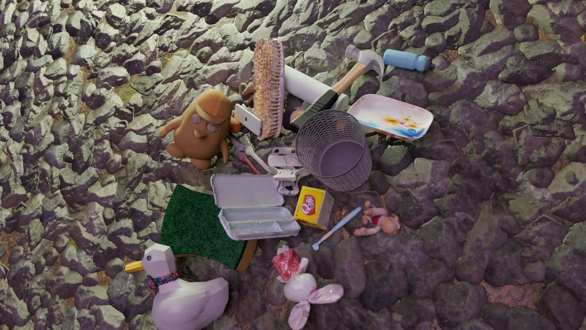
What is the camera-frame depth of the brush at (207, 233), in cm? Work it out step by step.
Edges: (163, 215), (255, 245)
Physical size across the view: about 25.6 cm
Apparent size = sqrt((255 - 163)^2 + (245 - 215)^2) = 97 px
Focal length: about 420 px
Depth = focal length * physical size / apparent size = 420 * 25.6 / 97 = 110.8 cm
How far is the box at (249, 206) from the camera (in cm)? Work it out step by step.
Edges: (220, 221), (297, 222)
Physical size across the view: about 19.0 cm
Apparent size = sqrt((297 - 220)^2 + (222 - 221)^2) = 77 px
Depth = focal length * physical size / apparent size = 420 * 19.0 / 77 = 103.6 cm
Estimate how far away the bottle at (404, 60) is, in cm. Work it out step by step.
Edges: (383, 56), (430, 65)
Physical size across the view: about 12.5 cm
Apparent size = sqrt((430 - 383)^2 + (65 - 56)^2) = 48 px
Depth = focal length * physical size / apparent size = 420 * 12.5 / 48 = 109.4 cm
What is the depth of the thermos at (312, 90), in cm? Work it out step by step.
Edges: (284, 76), (347, 108)
Physical size across the view: about 19.2 cm
Apparent size = sqrt((347 - 284)^2 + (108 - 76)^2) = 71 px
Depth = focal length * physical size / apparent size = 420 * 19.2 / 71 = 113.6 cm
